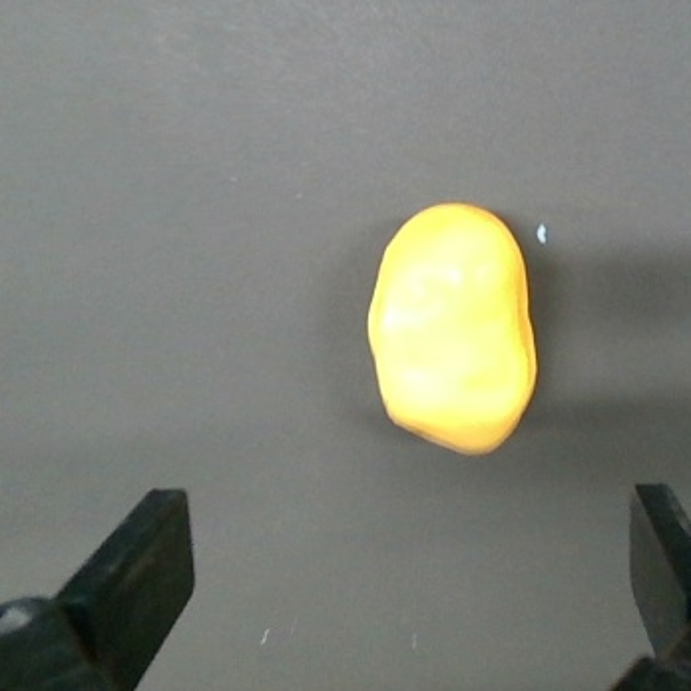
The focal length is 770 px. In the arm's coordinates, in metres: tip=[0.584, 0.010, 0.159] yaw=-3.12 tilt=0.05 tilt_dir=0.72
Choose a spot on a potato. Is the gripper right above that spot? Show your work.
Potato: at (451, 327)
Going straight down, the gripper lands at: (444, 386)
Gap right in the picture ≈ 0.002 m
Gap up in the picture ≈ 0.021 m
Picture right, in the arm's axes = (cos(yaw), sin(yaw)) = (cos(-3.12), sin(-3.12)) = (-1.000, -0.022)
Picture up, in the arm's axes = (-sin(yaw), cos(yaw)) = (0.022, -1.000)
Move = gap right * picture right + gap up * picture up = 0.002 * (-1.000, -0.022) + 0.021 * (0.022, -1.000) = (-0.002, -0.021) m
New position = tip + move = (0.584, 0.010) + (-0.002, -0.021) = (0.582, -0.011) m
Length of the move = sqrt((-0.002)^2 + (-0.021)^2) = 0.021 m
Lined up (within 0.02 m)? 0.021 >= 0.02, so no
